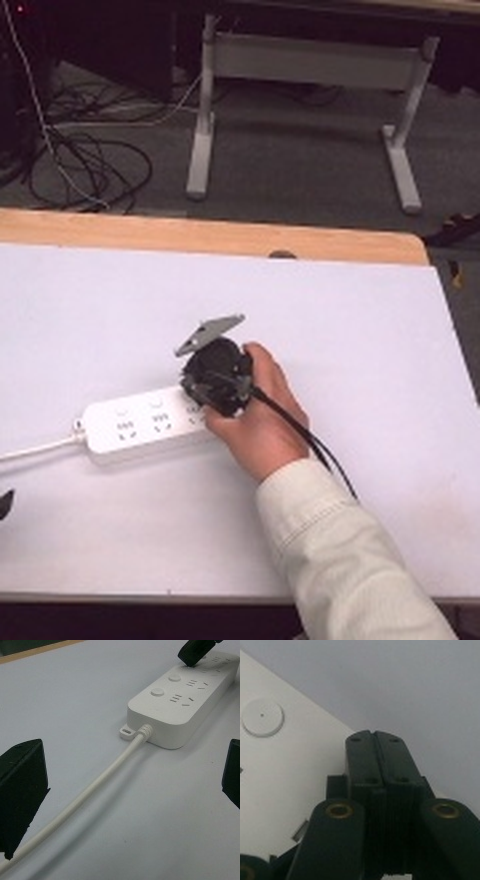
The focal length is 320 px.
distance from camera to the round switch buttons seen at 263,717 (mm)?
The depth is 109 millimetres.
Out of point 282,741 and point 479,805, which one is the farther away?
point 479,805
I'm trying to figure out how much farther back point 449,762 is than point 369,773. Any idea (mm)?
That's about 72 millimetres.
Q: distance between point 449,762 and the round switch buttons seen at 263,717 (mm)?
87 millimetres or so.
How much distance separates the camera from point 454,817 (mm)?
Approximately 72 millimetres.
